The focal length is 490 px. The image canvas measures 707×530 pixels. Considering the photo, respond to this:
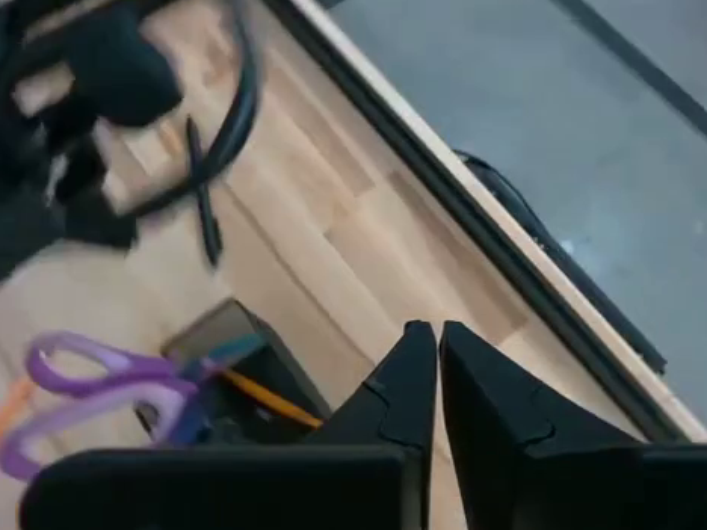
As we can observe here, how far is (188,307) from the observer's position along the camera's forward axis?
0.408m

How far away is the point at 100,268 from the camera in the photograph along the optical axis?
0.420 meters

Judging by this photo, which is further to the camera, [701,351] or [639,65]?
[639,65]

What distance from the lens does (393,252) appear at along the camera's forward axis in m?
0.415

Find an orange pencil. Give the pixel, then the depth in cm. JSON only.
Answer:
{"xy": [266, 396], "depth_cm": 35.1}

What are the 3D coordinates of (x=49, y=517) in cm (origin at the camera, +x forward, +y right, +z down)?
(3.7, -2.2, 1.8)

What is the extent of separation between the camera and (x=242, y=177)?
17.36 inches

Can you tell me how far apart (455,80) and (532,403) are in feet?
4.957

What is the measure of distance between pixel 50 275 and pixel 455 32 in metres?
1.411

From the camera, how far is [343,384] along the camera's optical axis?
1.261ft

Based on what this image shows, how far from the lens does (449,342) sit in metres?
0.092

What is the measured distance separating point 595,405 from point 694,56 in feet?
5.219

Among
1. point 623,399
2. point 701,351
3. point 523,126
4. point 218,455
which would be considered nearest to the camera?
point 218,455

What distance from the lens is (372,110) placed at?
0.447m

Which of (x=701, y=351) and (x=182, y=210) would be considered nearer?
(x=182, y=210)

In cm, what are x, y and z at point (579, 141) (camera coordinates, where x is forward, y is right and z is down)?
(137.5, 65.6, -36.0)

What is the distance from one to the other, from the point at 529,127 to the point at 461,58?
301mm

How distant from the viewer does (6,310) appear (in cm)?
41.2
